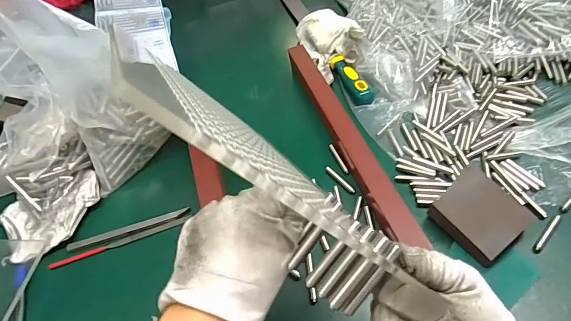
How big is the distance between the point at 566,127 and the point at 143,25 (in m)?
0.622

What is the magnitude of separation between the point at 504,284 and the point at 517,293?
1.3 centimetres

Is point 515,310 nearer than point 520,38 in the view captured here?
Yes

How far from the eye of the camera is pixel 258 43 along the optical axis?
69.6 centimetres

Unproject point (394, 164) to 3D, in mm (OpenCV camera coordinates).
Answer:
(135, 4, 451)

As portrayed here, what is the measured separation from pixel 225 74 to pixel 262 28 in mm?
180

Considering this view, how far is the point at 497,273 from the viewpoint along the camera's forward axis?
353mm

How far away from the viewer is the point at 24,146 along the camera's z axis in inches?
19.93

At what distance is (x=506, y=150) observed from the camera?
17.10 inches

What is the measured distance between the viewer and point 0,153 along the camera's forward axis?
497 mm

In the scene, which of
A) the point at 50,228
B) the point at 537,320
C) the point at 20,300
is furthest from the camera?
the point at 50,228

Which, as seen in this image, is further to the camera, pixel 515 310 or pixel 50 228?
pixel 50 228

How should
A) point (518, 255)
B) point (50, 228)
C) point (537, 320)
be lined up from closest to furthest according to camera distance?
point (537, 320) → point (518, 255) → point (50, 228)

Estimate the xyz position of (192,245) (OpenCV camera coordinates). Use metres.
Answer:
(-0.058, 0.054, 0.256)

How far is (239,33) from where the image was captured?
0.735 meters

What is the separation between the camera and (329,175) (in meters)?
0.458

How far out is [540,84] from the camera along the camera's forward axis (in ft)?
1.614

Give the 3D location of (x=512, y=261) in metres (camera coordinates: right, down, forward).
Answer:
(0.225, 0.100, 0.358)

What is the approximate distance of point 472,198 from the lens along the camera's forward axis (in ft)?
1.210

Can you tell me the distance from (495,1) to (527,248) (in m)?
0.419

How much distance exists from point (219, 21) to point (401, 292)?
0.709m

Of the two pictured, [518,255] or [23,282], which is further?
[23,282]

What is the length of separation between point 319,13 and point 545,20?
0.351 metres
